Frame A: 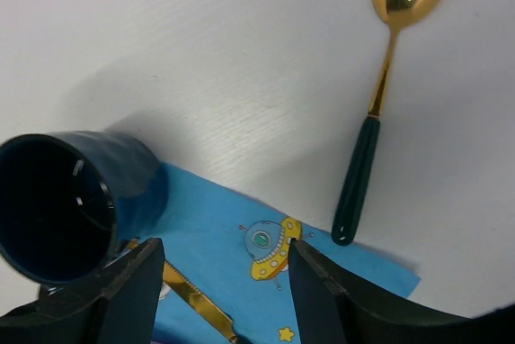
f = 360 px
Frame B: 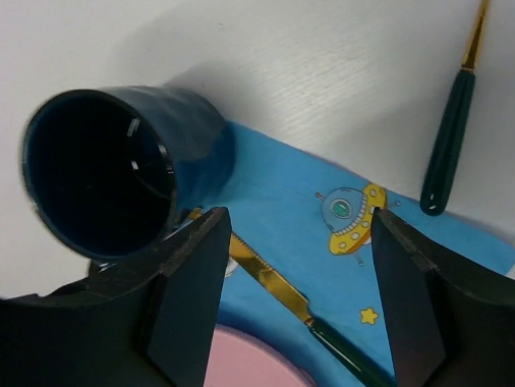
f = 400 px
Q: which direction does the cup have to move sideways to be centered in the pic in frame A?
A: right
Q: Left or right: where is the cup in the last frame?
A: left
